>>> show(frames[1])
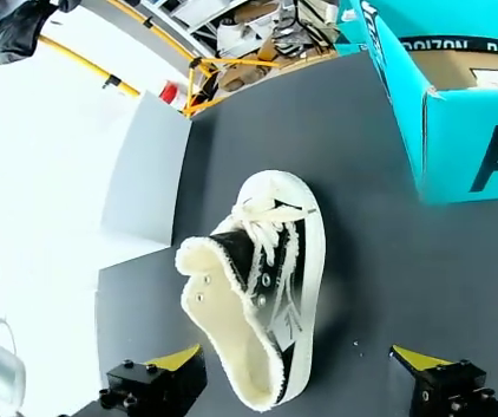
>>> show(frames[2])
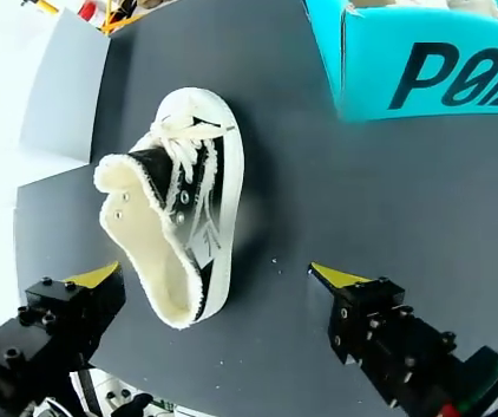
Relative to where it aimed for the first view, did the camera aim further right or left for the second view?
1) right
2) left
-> 1
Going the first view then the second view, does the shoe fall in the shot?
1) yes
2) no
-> 2
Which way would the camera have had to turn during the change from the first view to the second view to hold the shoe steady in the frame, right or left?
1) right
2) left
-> 2
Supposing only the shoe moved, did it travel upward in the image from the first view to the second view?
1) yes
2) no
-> 1
